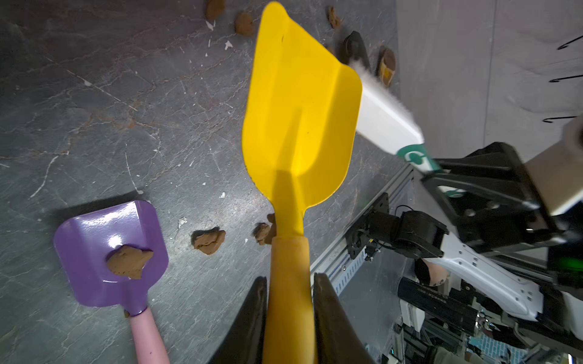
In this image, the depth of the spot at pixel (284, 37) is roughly 102 millimeters.
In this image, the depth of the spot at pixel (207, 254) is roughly 247 millimeters.
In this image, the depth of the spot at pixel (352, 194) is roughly 451 millimeters.
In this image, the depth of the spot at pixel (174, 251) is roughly 224 millimeters.
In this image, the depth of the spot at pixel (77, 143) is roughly 167 millimeters.
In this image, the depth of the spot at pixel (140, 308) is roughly 194 millimeters.
